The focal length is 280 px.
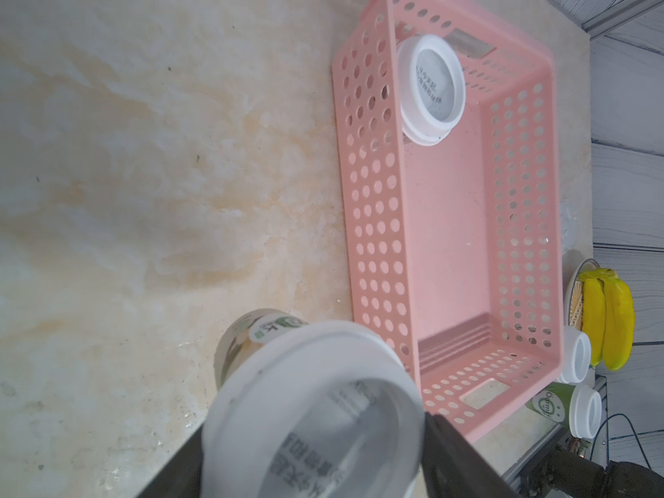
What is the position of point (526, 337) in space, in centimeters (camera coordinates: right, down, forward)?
(24.1, 10.4, 35.7)

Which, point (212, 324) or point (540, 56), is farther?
point (540, 56)

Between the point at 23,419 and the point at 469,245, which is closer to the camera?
the point at 23,419

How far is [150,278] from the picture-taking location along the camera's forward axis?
6.88 inches

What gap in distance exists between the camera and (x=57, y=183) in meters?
0.151

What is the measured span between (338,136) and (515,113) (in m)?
0.234

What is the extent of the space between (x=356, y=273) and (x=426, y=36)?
0.564ft

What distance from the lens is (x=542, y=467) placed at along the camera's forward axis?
46.0cm

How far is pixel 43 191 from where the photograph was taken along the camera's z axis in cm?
14.8

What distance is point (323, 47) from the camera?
25.4 cm

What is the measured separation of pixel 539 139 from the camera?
0.333 metres

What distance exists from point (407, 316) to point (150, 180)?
19.4 centimetres

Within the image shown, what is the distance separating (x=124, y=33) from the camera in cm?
17.2

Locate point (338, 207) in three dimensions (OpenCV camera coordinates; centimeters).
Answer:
(0.6, -3.5, 25.9)

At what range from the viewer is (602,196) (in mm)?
660

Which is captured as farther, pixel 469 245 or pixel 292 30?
pixel 469 245
